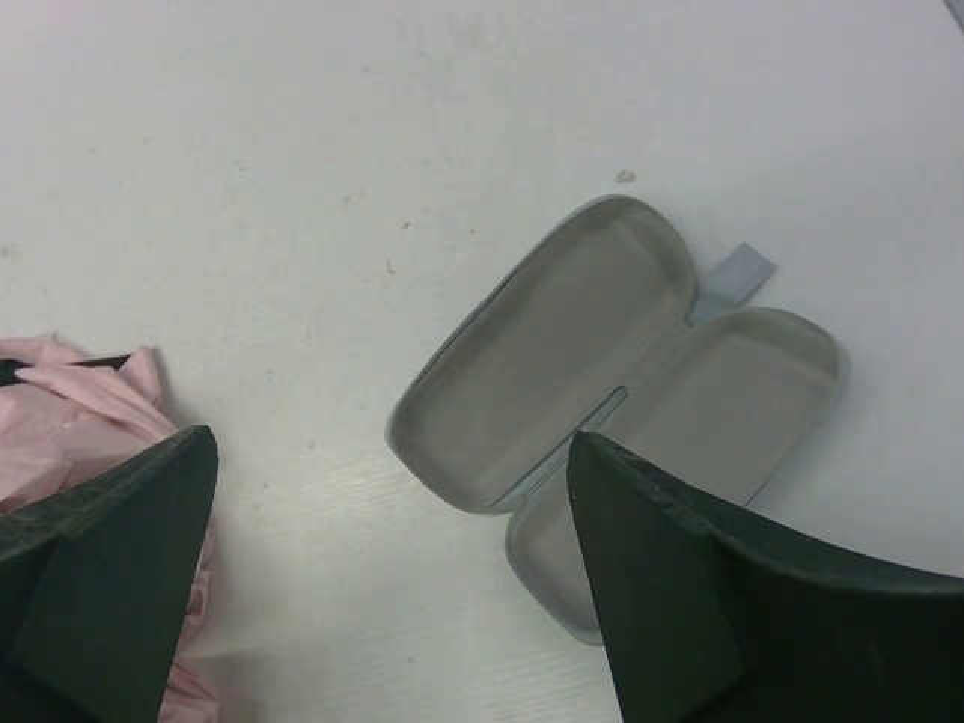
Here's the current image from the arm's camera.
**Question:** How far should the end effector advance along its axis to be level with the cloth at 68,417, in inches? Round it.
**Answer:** 6 in

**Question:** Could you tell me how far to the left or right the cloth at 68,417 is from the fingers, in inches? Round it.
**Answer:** left 8 in

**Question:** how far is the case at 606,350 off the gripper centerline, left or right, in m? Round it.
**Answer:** right 0.11 m

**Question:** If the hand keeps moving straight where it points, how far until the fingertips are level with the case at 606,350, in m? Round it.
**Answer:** 0.14 m

